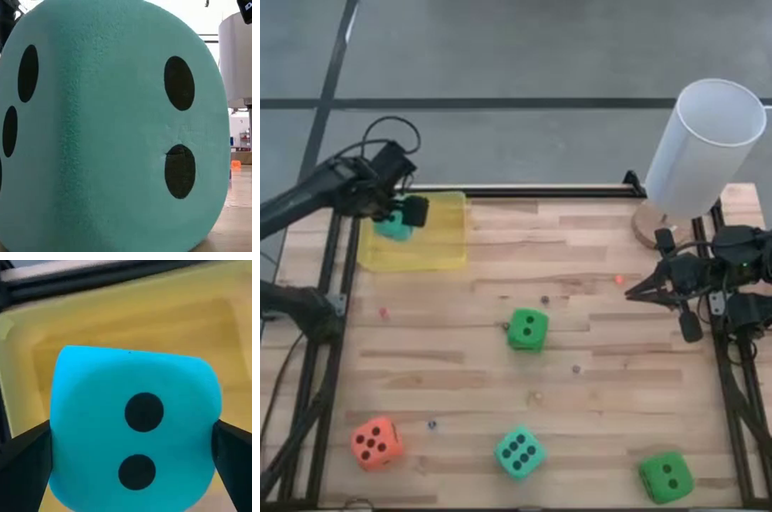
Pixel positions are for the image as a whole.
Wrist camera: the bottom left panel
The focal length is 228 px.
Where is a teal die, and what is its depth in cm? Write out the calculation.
Position in the image: (132, 435)
Edges: (50, 426), (211, 438)
Apparent size = √((211 − 50)² + (438 − 426)²) = 161 px
Physical size ≈ 6.8 cm
Depth = focal length × physical size / apparent size = 228 × 6.8 / 161 = 9.6 cm
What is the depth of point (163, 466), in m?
0.095
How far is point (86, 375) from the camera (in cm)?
9.1
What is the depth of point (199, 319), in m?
0.252
